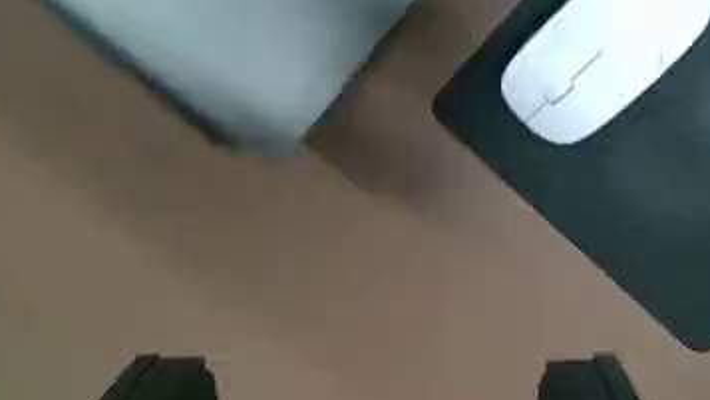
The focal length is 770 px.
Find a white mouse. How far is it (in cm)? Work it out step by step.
Pixel: (645, 6)
Edges: (567, 1), (650, 84)
Apparent span = sqrt((650 - 567)^2 + (84 - 1)^2) = 117 px
Actual span: about 5.7 cm
Distance = focal length * actual span / apparent span = 770 * 5.7 / 117 = 37.5 cm
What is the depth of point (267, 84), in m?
0.344
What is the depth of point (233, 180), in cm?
45.1
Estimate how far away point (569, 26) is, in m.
0.372
